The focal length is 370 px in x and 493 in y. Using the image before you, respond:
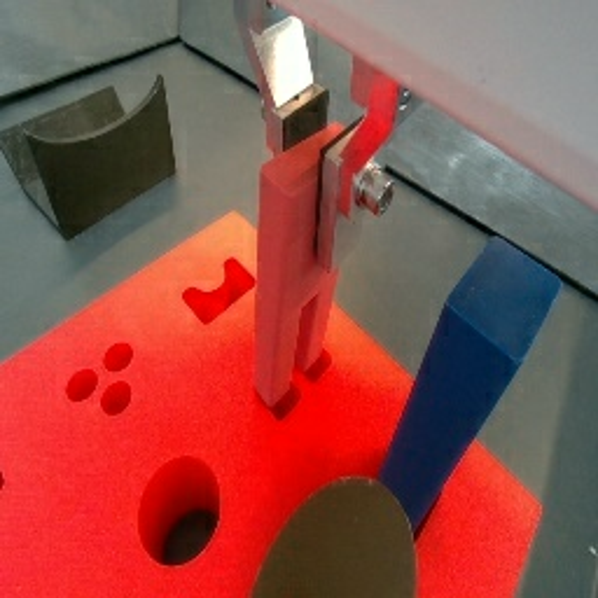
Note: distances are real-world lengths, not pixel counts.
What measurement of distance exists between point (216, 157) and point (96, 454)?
291mm

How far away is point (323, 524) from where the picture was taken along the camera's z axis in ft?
0.21

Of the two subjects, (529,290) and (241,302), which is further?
(241,302)

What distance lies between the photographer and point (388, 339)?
28.2 centimetres

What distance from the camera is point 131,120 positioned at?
0.32 m

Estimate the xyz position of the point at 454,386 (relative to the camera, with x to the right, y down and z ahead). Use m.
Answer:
(0.045, 0.018, 0.101)

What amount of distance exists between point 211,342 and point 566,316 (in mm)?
294

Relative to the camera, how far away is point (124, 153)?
1.079 ft

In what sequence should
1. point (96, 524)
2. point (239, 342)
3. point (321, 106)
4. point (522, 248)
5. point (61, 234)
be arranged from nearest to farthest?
point (321, 106) < point (96, 524) < point (239, 342) < point (61, 234) < point (522, 248)

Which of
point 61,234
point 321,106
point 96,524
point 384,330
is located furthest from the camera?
point 61,234

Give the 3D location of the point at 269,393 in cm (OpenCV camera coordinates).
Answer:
(-1.1, 3.4, 18.1)

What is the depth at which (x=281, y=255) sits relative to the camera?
0.429 feet

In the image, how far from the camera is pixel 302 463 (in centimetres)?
17.4

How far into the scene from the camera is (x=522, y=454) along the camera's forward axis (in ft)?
0.78

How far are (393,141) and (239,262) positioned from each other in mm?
247

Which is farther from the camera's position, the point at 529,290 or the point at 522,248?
the point at 522,248

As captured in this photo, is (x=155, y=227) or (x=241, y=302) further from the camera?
(x=155, y=227)

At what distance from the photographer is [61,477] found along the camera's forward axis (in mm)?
163

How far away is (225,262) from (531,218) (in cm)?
28.8

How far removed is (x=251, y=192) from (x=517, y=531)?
300 millimetres

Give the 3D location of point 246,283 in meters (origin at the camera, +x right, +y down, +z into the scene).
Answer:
(-0.030, -0.009, 0.242)

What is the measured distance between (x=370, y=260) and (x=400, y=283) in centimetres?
3.2

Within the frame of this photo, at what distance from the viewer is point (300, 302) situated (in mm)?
155
